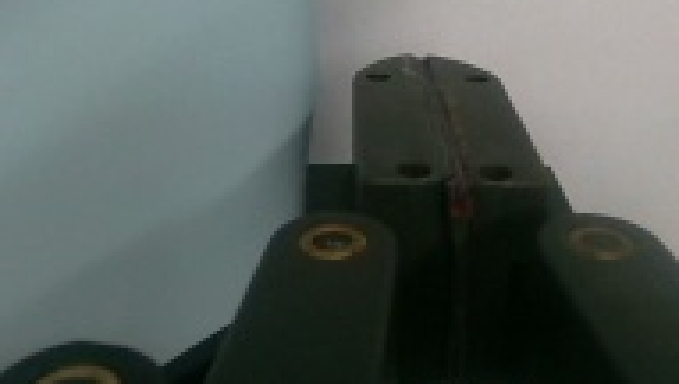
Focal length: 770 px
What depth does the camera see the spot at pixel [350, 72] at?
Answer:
It's 119 mm away.
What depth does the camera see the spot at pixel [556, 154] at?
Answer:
It's 119 mm away.
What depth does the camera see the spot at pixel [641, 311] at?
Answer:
It's 61 mm away.
